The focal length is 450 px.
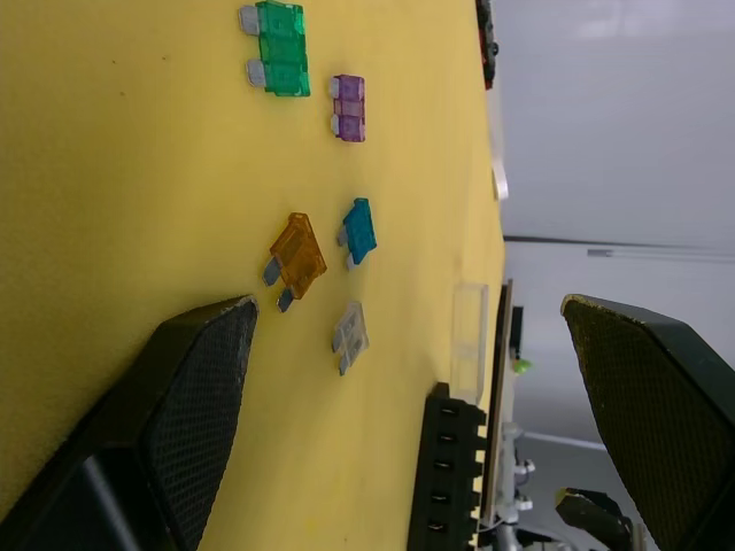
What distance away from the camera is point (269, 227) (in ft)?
0.359

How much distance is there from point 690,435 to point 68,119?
0.097 meters

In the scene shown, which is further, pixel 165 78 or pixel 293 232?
pixel 293 232

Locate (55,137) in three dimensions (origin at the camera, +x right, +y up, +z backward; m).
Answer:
(-0.043, 0.019, -0.062)

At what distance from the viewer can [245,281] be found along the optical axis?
0.332 ft

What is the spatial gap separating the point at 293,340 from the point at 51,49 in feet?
0.261

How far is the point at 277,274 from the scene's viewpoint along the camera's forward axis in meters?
0.111

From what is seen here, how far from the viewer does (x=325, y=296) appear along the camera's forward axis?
138 mm

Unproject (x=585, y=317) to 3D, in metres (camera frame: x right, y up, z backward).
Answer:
(0.045, -0.008, -0.090)

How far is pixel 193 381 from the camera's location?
0.220ft

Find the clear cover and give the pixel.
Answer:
[467,346]

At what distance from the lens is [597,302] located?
3.54 inches

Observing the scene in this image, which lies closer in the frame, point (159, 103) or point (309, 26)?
point (159, 103)

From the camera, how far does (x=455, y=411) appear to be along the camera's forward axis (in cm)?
26.8

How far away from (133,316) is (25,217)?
2.1 cm

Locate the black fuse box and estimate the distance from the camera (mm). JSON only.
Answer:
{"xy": [454, 481], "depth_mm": 252}

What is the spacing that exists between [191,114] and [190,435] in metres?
0.058

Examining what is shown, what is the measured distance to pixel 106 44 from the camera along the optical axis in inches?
2.72

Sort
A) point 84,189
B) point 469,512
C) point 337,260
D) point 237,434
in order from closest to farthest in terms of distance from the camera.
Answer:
point 84,189
point 237,434
point 337,260
point 469,512
